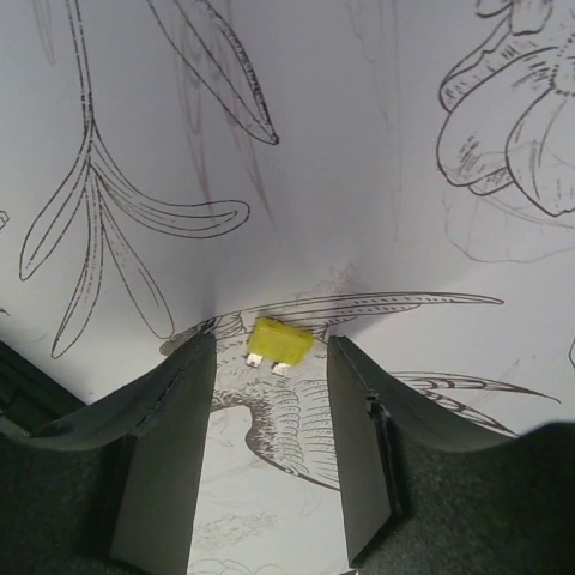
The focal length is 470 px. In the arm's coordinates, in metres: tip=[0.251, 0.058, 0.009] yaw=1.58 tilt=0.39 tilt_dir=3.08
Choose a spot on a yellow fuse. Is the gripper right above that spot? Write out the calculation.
Yellow fuse: pixel (279, 342)
Spot straight below the gripper: (260, 344)
Gap right in the picture ≈ 0.006 m
Gap up in the picture ≈ 0.001 m
Picture right, in the arm's axes = (cos(yaw), sin(yaw)) = (cos(1.58), sin(1.58)) = (-0.009, 1.000)
Picture up, in the arm's axes = (-sin(yaw), cos(yaw)) = (-1.000, -0.009)
Move = gap right * picture right + gap up * picture up = 0.006 * (-0.009, 1.000) + 0.001 * (-1.000, -0.009) = (-0.001, 0.006) m
Target = tip + move = (0.251, 0.058) + (-0.001, 0.006) = (0.250, 0.064) m
Length of the move = sqrt((-0.001)^2 + 0.006^2) = 0.006 m
Lined up (within 0.02 m)? 0.006 < 0.02, so yes
